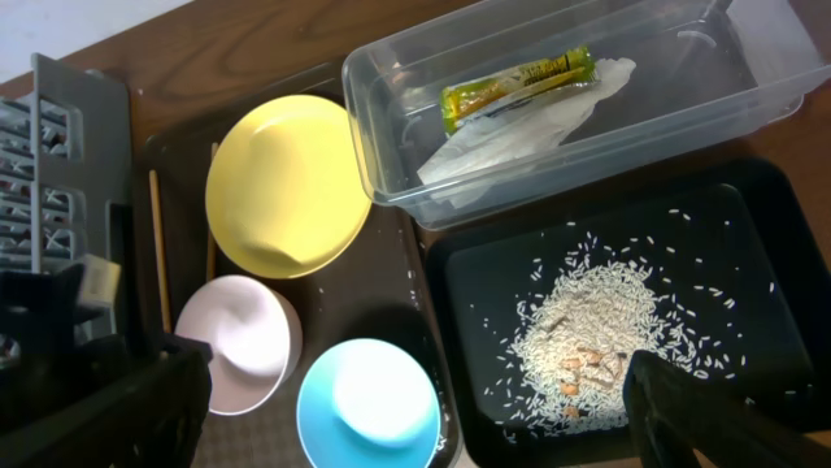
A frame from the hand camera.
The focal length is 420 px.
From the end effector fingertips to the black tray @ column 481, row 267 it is 28.6 centimetres.
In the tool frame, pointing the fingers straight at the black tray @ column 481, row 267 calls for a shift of 5.9 centimetres to the right and 11.2 centimetres down.
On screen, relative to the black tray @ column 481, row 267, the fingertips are lower.
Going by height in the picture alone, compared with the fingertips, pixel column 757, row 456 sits lower.
